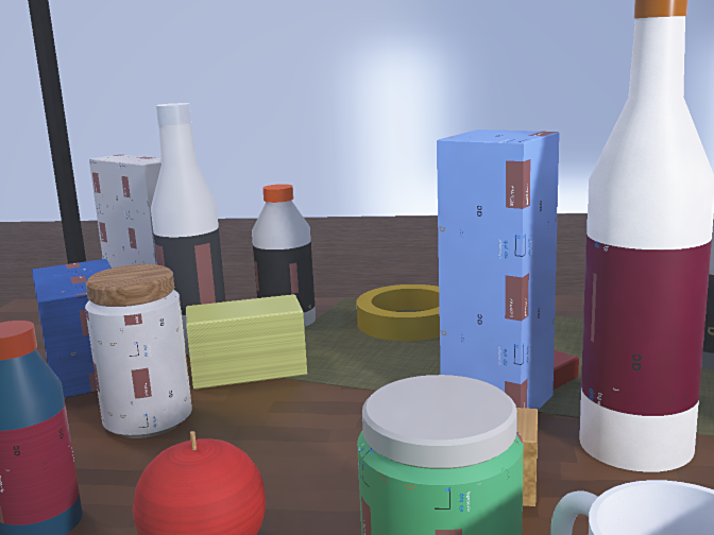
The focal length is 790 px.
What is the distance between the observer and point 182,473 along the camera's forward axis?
16.49 inches

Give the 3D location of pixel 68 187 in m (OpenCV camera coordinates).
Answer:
(-0.942, -0.262, 2.597)

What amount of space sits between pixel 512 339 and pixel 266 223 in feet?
1.025

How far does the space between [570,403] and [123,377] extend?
0.337 metres

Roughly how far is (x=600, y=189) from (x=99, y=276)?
361mm

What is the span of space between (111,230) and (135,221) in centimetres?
4.9

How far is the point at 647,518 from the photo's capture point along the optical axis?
338 mm

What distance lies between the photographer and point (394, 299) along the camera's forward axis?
838 mm

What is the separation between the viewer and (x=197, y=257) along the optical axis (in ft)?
2.390

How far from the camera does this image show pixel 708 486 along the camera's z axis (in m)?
0.494

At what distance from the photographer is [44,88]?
8.189 feet

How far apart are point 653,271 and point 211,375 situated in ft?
1.217

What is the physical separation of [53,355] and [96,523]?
21.0 centimetres

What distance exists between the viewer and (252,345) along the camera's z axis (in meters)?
0.672

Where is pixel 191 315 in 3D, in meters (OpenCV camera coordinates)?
(-0.140, 0.041, 0.673)

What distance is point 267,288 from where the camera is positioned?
0.794 meters

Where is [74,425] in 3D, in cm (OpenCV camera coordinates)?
(-22.0, 12.3, 62.1)

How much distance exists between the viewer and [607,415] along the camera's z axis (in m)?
0.516
